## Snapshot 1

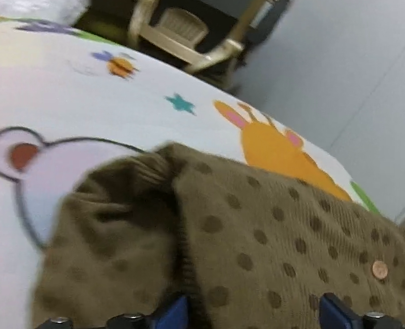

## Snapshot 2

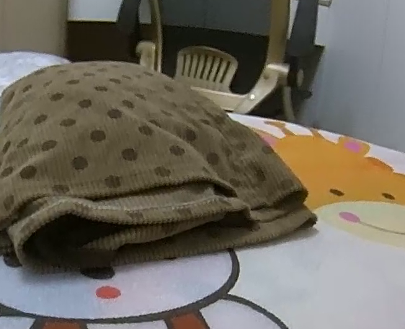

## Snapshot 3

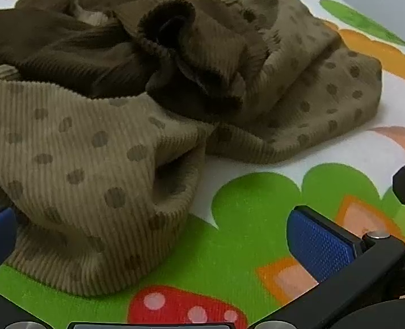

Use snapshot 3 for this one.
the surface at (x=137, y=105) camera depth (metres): 0.221
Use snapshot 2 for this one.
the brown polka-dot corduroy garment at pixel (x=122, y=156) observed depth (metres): 0.284
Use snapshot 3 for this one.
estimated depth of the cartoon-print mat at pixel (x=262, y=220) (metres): 0.252
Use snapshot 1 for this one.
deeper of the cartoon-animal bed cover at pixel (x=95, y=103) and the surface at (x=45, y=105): cartoon-animal bed cover at pixel (x=95, y=103)
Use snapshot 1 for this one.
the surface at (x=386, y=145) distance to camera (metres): 0.933
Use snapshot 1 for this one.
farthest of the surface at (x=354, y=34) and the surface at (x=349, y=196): surface at (x=354, y=34)
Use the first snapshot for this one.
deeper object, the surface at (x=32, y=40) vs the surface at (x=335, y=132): surface at (x=335, y=132)
